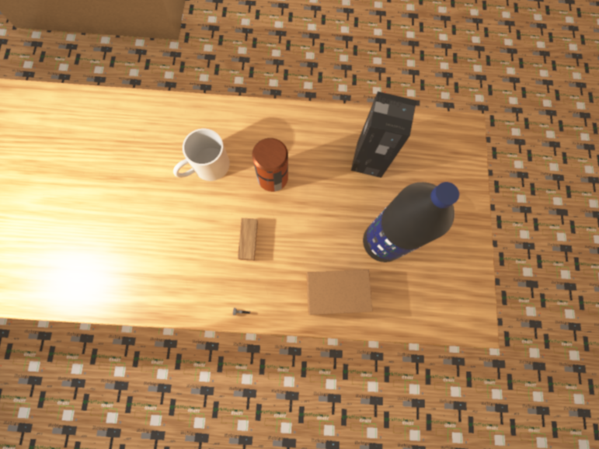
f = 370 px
Depth to the bottle near x=411, y=221, please.
A: 50.6 cm B: 26.9 cm
A
Depth to the mug near x=203, y=152, please.
A: 122.4 cm B: 78.6 cm
B
Depth to the spot at pixel x=407, y=231, please.
A: 17.7 cm B: 10.3 cm C: 30.3 cm D: 51.9 cm
D
Depth to the block near x=248, y=239, please.
A: 72.4 cm B: 38.7 cm
A
Depth to the box near x=339, y=292, please.
A: 69.1 cm B: 97.7 cm C: 48.9 cm
A
Depth to the spot at pixel x=190, y=183, please.
A: 43.3 cm B: 77.3 cm
B
Find how much deeper the spot at pixel x=339, y=363 is than the spot at pixel x=61, y=85 in this image.
A: 65.2 cm B: 30.0 cm C: 307.6 cm D: 141.6 cm
A
